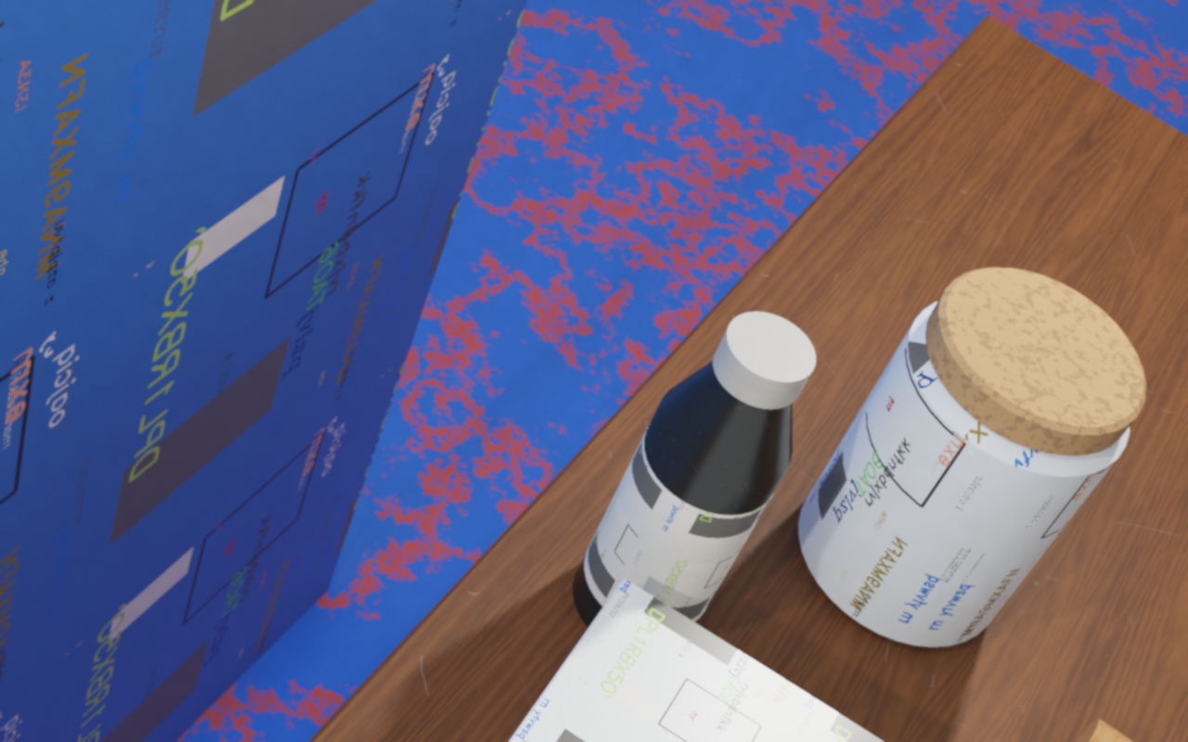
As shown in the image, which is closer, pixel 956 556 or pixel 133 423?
pixel 956 556

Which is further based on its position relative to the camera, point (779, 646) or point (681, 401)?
point (779, 646)

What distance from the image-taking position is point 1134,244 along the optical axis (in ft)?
3.064

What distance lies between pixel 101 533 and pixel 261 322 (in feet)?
0.522

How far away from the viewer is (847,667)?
2.267ft

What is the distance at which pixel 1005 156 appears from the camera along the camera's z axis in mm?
953

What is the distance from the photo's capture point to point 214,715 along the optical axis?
5.107 ft

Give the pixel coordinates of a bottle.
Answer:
(702, 472)

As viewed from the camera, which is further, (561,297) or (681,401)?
(561,297)

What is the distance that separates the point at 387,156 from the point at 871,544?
0.570 m

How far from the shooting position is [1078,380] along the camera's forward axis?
63.6 centimetres

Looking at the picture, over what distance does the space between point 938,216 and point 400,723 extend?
1.355ft

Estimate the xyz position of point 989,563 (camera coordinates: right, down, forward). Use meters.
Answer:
(0.142, 0.069, 0.665)

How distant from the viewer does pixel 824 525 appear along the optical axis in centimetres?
69.9

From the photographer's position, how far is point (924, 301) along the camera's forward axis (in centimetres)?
85.2

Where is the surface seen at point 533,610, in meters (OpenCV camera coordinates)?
(-0.022, 0.086, 0.665)

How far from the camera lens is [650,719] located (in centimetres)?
57.2

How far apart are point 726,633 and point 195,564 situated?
702 millimetres
